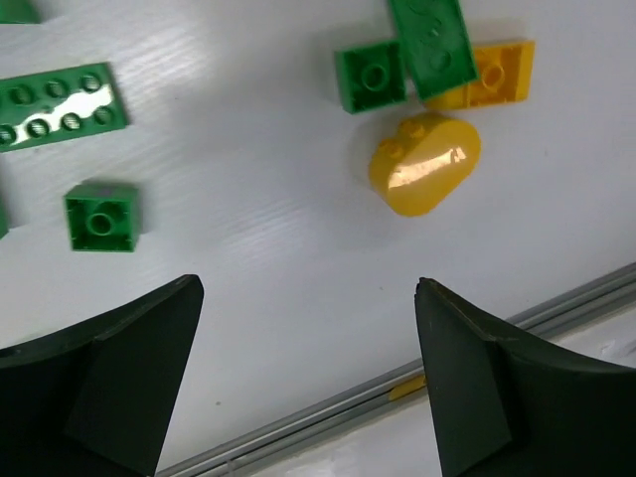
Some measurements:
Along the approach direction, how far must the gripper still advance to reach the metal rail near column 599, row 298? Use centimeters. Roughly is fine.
10
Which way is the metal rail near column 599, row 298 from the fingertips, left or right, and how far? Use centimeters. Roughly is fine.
26 to the right
